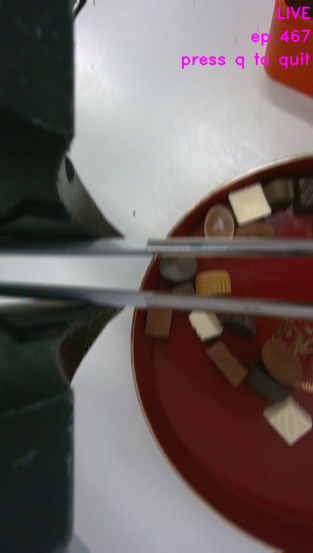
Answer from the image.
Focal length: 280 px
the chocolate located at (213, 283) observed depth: 22.5 cm.
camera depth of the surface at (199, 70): 26.4 cm.
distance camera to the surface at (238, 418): 24.0 cm.
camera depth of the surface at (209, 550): 24.3 cm.
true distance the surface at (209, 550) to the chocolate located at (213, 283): 23.3 cm.
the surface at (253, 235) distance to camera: 22.8 cm.
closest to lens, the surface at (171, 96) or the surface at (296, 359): The surface at (296, 359).
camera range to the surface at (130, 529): 25.9 cm.
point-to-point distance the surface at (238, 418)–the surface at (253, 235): 15.6 cm.
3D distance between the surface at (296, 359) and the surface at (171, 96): 26.0 cm.
